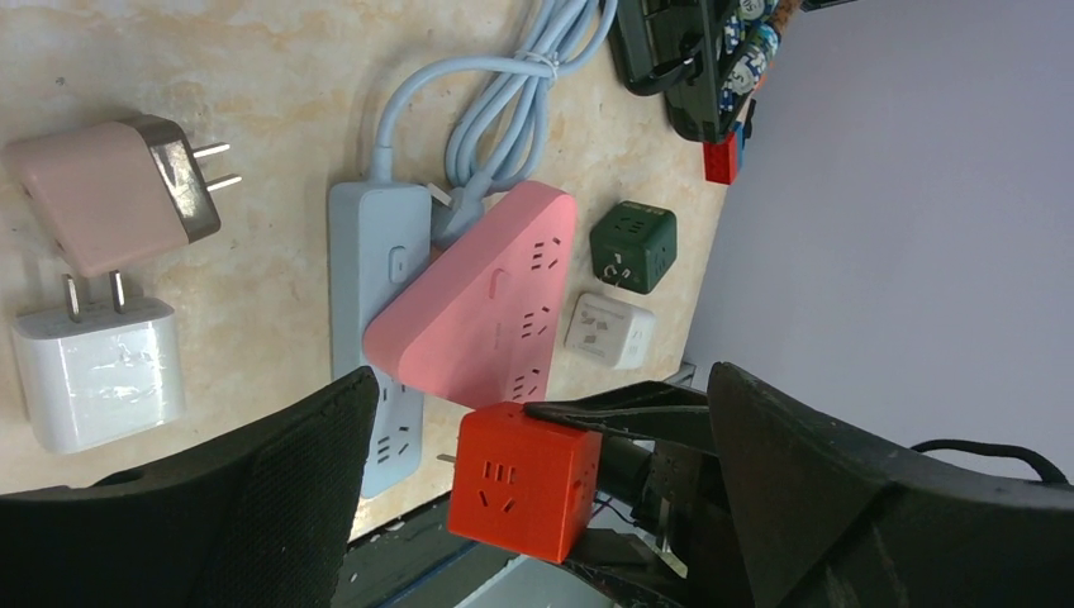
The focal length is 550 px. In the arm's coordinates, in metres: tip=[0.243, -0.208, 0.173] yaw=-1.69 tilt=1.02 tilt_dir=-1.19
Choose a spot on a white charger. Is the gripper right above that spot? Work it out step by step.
White charger: at (94, 373)
Going straight down, the gripper lands at: (238, 255)
Error right in the image ≈ -0.066 m
Error up in the image ≈ -0.016 m
Image right, in the arm's axes = (cos(yaw), sin(yaw)) = (cos(-1.69), sin(-1.69)) = (-0.119, -0.993)
Image up, in the arm's axes = (-sin(yaw), cos(yaw)) = (0.993, -0.119)
Move = error right × image right + error up × image up = -0.066 × (-0.119, -0.993) + (-0.016) × (0.993, -0.119) = (-0.008, 0.067) m
New position = tip + move = (0.243, -0.208) + (-0.008, 0.067) = (0.235, -0.141) m
Distance to move = √((-0.008)² + 0.067²) = 0.067 m
Lined up (within 0.02 m)? 0.067 ≥ 0.02, so no
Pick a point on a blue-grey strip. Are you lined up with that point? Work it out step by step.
Blue-grey strip: at (367, 252)
Going straight down, the gripper lands at: (238, 255)
Error right in the image ≈ 0.045 m
Error up in the image ≈ -0.007 m
Image right, in the arm's axes = (cos(yaw), sin(yaw)) = (cos(-1.69), sin(-1.69)) = (-0.119, -0.993)
Image up, in the arm's axes = (-sin(yaw), cos(yaw)) = (0.993, -0.119)
Move = error right × image right + error up × image up = 0.045 × (-0.119, -0.993) + (-0.007) × (0.993, -0.119) = (-0.012, -0.044) m
New position = tip + move = (0.243, -0.208) + (-0.012, -0.044) = (0.231, -0.252) m
Distance to move = √((-0.012)² + (-0.044)²) = 0.046 m
Lined up (within 0.02 m)? 0.046 ≥ 0.02, so no
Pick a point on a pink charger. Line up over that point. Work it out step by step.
Pink charger: at (108, 190)
Going straight down, the gripper lands at: (238, 255)
Error right in the image ≈ -0.045 m
Error up in the image ≈ 0.041 m
Image right, in the arm's axes = (cos(yaw), sin(yaw)) = (cos(-1.69), sin(-1.69)) = (-0.119, -0.993)
Image up, in the arm's axes = (-sin(yaw), cos(yaw)) = (0.993, -0.119)
Move = error right × image right + error up × image up = -0.045 × (-0.119, -0.993) + 0.041 × (0.993, -0.119) = (0.046, 0.040) m
New position = tip + move = (0.243, -0.208) + (0.046, 0.040) = (0.289, -0.168) m
Distance to move = √(0.046² + 0.040²) = 0.061 m
Lined up before moving (within 0.02 m)? 0.061 ≥ 0.02, so no
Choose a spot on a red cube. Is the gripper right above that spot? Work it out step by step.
Red cube: at (526, 483)
Going straight down, the gripper lands at: (238, 255)
Error right in the image ≈ 0.050 m
Error up in the image ≈ -0.103 m
Image right, in the arm's axes = (cos(yaw), sin(yaw)) = (cos(-1.69), sin(-1.69)) = (-0.119, -0.993)
Image up, in the arm's axes = (-sin(yaw), cos(yaw)) = (0.993, -0.119)
Move = error right × image right + error up × image up = 0.050 × (-0.119, -0.993) + (-0.103) × (0.993, -0.119) = (-0.108, -0.037) m
New position = tip + move = (0.243, -0.208) + (-0.108, -0.037) = (0.135, -0.245) m
Distance to move = √((-0.108)² + (-0.037)²) = 0.114 m
Lined up (within 0.02 m)? 0.114 ≥ 0.02, so no
